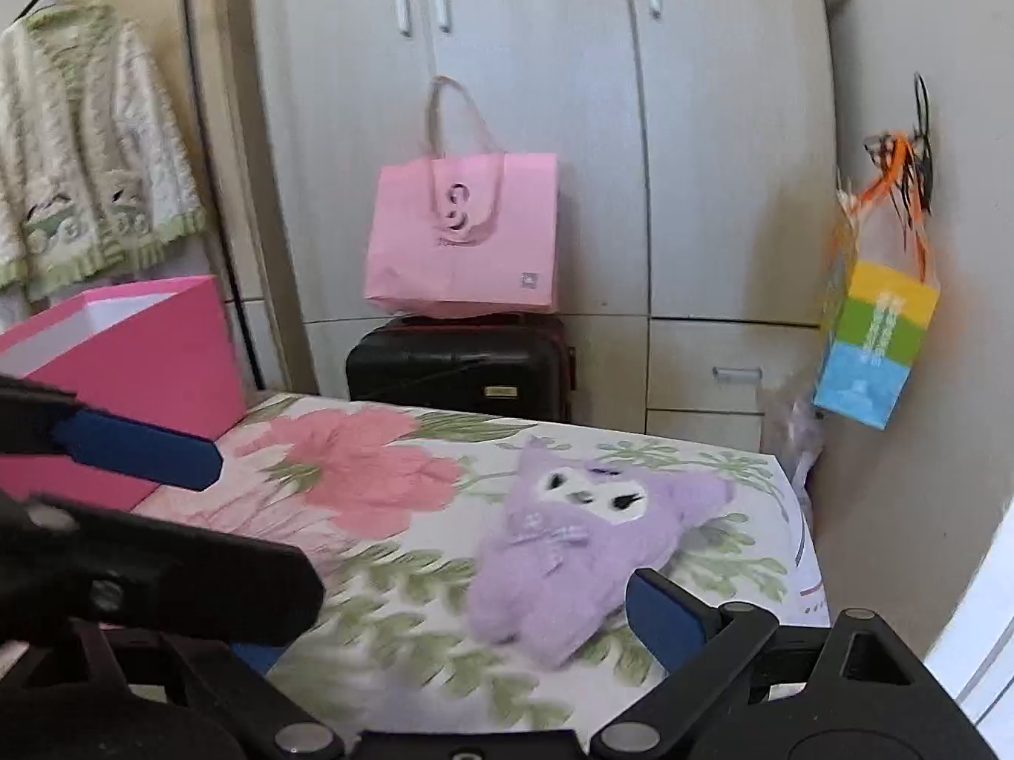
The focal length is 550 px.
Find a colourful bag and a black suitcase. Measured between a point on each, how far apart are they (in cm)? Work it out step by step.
Colourful bag: pixel (462, 237), depth ≈ 82.7 cm
Black suitcase: pixel (508, 364), depth ≈ 81.3 cm
Gap across the image ≈ 22.0 cm
Depth gap = 82.7 - 81.3 = 1.4 cm
Total distance = √(gap across the image² + depth gap²) = √(22.0² + 1.4²) = 22.0 cm
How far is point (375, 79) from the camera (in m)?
0.823
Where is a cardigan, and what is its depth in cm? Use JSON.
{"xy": [79, 177], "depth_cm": 81.1}
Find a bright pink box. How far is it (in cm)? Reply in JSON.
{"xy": [145, 351], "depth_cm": 29.5}
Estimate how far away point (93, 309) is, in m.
0.414
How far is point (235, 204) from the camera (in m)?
1.124
